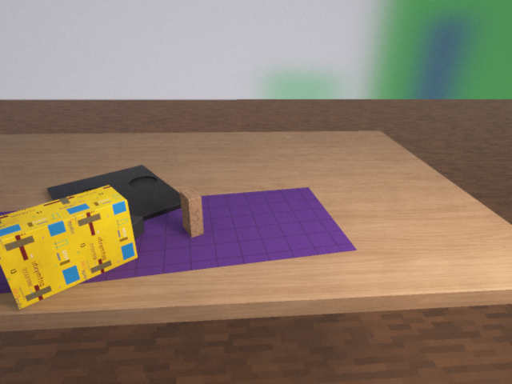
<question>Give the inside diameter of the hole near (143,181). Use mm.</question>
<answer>53 millimetres</answer>
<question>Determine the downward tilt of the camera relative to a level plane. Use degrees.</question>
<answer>27°</answer>
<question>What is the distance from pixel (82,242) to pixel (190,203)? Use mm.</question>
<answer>144 millimetres</answer>
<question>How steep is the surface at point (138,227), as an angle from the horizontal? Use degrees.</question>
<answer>89°</answer>
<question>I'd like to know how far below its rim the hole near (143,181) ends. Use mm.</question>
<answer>5 millimetres</answer>
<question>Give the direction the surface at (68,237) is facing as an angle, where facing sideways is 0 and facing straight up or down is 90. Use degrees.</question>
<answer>0°</answer>
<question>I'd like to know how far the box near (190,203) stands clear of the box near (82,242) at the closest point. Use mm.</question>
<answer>82 millimetres</answer>
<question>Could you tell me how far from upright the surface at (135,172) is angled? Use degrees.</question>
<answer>90°</answer>
